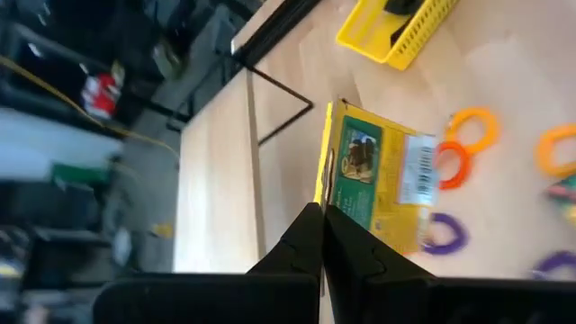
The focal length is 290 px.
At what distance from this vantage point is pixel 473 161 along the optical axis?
30.7 cm

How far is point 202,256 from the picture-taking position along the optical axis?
1.192 feet

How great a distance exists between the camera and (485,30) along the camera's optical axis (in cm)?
33.9

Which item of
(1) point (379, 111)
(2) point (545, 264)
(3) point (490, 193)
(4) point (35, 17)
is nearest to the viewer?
(2) point (545, 264)

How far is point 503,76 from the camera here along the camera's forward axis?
12.20 inches

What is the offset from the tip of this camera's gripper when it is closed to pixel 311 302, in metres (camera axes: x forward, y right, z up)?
(-0.074, -0.007, 0.002)

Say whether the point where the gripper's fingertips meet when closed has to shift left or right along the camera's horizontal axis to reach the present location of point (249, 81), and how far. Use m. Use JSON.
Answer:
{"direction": "left", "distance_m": 0.067}

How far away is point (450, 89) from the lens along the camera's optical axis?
34.9 cm

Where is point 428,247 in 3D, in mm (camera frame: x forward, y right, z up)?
(312, 149, -90)

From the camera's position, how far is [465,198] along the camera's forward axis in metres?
0.303

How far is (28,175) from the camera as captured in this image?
2.826 meters

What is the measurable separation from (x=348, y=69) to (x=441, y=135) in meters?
0.208

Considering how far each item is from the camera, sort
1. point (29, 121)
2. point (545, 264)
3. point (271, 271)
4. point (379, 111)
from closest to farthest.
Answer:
point (271, 271) < point (545, 264) < point (379, 111) < point (29, 121)

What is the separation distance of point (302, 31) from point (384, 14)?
0.235 m

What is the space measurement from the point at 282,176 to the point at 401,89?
24.7 cm

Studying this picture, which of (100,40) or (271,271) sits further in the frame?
(100,40)

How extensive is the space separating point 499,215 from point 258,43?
0.621 m

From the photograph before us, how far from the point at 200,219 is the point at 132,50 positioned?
251.7 centimetres

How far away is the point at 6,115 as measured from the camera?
253.8cm

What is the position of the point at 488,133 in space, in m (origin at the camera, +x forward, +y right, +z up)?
(0.305, 0.209, 0.033)

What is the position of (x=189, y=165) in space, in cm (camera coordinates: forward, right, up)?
(47.0, -16.3, -0.1)

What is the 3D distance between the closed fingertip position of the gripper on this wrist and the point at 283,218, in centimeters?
39.3

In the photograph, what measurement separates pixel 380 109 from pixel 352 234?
1.212ft

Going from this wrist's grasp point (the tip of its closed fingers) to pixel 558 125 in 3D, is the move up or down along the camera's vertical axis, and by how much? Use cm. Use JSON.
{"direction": "up", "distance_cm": 5.5}

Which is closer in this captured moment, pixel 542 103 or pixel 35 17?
pixel 542 103

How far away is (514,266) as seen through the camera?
0.850 feet

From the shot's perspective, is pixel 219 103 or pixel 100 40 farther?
pixel 100 40
